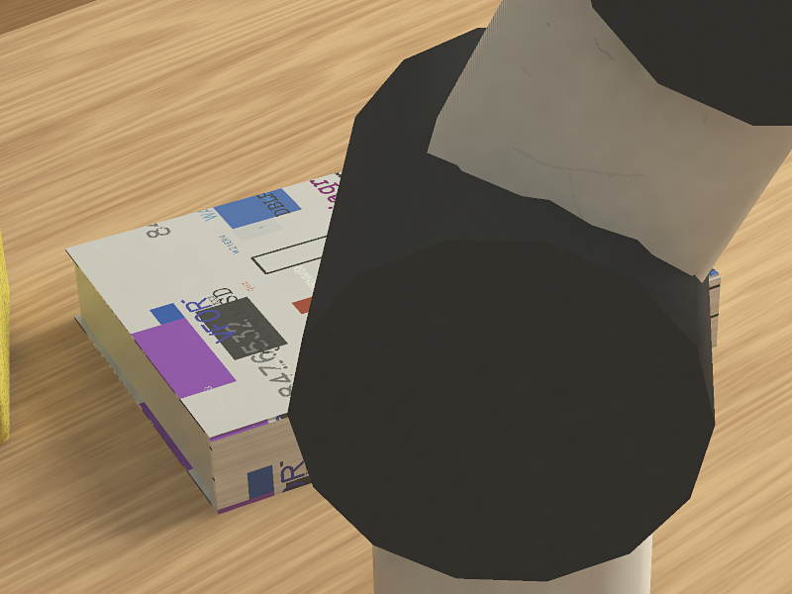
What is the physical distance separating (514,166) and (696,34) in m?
0.051

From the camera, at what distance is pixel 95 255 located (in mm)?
724

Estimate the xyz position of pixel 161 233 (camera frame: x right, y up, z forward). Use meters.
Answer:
(-0.080, 0.022, 0.735)

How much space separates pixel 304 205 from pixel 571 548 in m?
0.347

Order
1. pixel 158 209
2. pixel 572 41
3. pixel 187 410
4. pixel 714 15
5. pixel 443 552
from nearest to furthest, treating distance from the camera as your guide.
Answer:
pixel 714 15 → pixel 572 41 → pixel 443 552 → pixel 187 410 → pixel 158 209

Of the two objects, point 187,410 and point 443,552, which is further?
point 187,410

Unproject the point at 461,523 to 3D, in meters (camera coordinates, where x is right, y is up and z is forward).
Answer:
(0.013, -0.043, 0.415)

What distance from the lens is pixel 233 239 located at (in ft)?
2.396

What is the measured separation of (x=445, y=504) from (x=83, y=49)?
54.6 cm

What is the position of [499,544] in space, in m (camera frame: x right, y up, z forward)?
(0.020, -0.048, 0.417)

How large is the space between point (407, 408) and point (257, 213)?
0.349 m

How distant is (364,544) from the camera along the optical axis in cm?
63.7

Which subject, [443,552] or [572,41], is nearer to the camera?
[572,41]

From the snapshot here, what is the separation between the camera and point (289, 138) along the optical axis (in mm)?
848

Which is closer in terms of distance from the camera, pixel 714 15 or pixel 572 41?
pixel 714 15

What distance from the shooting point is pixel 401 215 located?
39.8cm

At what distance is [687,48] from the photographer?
356mm

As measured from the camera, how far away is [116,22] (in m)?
0.941

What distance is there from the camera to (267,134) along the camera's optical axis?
2.792 ft

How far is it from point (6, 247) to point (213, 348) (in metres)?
0.143

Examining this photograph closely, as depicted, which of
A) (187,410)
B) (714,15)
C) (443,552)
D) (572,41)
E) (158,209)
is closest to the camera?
(714,15)

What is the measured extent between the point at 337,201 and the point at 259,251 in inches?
11.40

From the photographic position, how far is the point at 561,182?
0.389m
